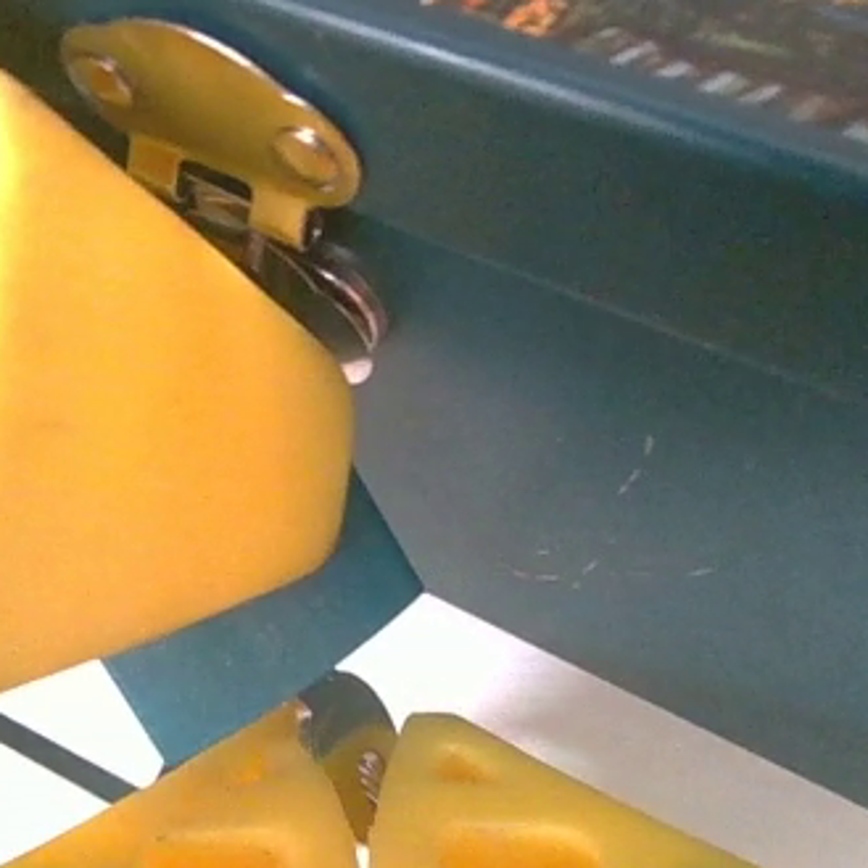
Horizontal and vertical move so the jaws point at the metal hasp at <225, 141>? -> Slide 1.0 cm left and 5.7 cm up.
